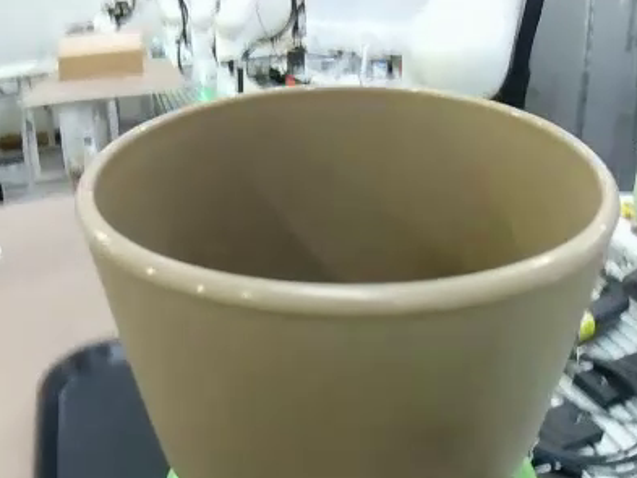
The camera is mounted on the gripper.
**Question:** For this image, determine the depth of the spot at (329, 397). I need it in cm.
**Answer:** 6.2

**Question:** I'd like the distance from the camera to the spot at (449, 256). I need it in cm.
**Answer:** 12.1

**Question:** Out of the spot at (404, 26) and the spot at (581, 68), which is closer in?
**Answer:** spot at (404, 26)

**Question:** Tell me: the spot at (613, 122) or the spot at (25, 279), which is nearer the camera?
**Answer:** spot at (25, 279)

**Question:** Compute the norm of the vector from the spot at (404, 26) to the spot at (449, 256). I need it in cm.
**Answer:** 215.6

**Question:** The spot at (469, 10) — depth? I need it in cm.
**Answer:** 61.1

